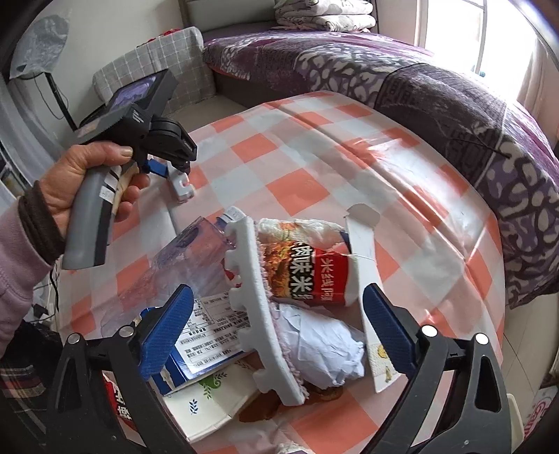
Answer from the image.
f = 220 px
Guess how far the blue-and-white carton located at x=195, y=335 is from the lens.
12.7 cm
How far back from the lens is the red paper noodle cup located at x=307, y=268?
14.2 cm
If you measured straight from the crumpled white paper ball located at x=321, y=349 to the red paper noodle cup located at x=307, y=268 with a ruler, what would you get?
5.5 cm
How far away does the crumpled white paper ball located at x=321, y=349 sit from the point where this was shot?
11.8 cm
Looking at this photo, what's the depth of pixel x=371, y=334?
13.1 cm
Distance, the strip located at x=182, y=186 to the blue-and-white carton located at x=195, y=335?
19.6 cm
distance from camera to pixel x=376, y=246?
20.3 cm
Which has the lower depth value, pixel x=343, y=117 or the strip located at x=182, y=186?
the strip located at x=182, y=186
